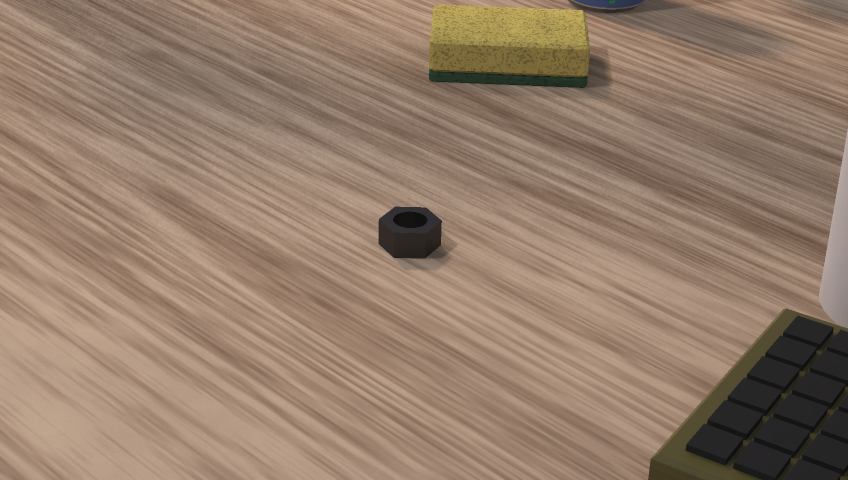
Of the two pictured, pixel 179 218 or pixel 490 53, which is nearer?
pixel 179 218

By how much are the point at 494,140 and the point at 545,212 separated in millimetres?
84

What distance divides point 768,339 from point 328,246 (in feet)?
0.69

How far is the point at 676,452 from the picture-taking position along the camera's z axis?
23.06 inches

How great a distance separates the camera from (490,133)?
2.810 ft

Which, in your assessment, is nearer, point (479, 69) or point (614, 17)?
point (479, 69)

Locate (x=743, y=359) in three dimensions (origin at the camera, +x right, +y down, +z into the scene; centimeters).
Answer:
(13.0, 4.9, 64.2)

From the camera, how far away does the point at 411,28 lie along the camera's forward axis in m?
0.99

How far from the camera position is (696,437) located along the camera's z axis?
589 mm

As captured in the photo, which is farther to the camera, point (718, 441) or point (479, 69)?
point (479, 69)

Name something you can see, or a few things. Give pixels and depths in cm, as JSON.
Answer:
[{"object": "sponge", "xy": [509, 46], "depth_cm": 90.2}]

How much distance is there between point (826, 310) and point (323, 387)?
23.0 cm

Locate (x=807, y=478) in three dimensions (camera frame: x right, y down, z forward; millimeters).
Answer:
(138, 86, 569)

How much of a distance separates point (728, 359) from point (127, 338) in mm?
255

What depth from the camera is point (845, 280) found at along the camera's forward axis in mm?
683

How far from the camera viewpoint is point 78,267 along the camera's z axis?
72.0cm

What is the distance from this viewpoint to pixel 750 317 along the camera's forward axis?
0.70 m

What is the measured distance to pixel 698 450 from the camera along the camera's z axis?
58.3 cm
